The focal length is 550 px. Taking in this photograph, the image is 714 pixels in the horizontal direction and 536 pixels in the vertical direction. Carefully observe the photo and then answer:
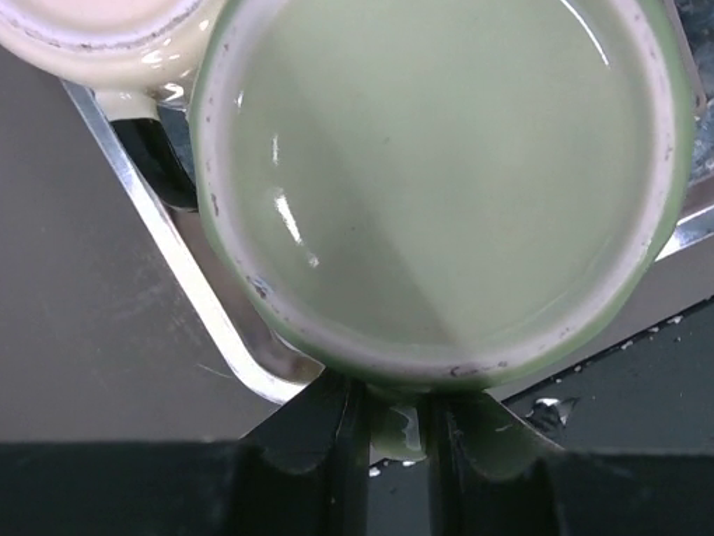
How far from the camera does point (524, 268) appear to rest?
0.279 feet

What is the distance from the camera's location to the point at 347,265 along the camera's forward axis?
3.50 inches

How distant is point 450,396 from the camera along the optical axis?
9.6 cm

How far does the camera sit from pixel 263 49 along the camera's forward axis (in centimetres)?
8.4

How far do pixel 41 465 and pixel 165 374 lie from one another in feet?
0.729

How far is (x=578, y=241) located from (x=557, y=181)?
0.033 feet

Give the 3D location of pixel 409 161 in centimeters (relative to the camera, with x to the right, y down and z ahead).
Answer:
(0.8, -1.6, 8.4)

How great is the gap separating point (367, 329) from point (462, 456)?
0.093ft

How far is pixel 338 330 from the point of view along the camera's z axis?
0.298ft

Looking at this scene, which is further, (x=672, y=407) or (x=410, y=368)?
(x=672, y=407)

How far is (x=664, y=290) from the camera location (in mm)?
222

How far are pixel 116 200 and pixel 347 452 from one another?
0.620 ft

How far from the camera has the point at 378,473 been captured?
24.9 cm

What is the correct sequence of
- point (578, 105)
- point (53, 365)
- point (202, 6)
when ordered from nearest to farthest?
point (578, 105), point (202, 6), point (53, 365)

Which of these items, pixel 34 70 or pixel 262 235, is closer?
pixel 262 235

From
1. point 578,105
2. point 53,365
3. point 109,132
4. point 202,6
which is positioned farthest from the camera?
point 53,365

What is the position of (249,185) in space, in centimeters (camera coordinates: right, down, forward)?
(-1.7, -1.3, 8.8)

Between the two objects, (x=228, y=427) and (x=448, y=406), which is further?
(x=228, y=427)

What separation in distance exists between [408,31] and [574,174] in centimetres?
3.3

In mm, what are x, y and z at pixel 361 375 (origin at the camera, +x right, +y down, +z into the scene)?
(1, 19, 94)

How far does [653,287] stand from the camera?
0.222 metres

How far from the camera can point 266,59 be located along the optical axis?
0.084 m
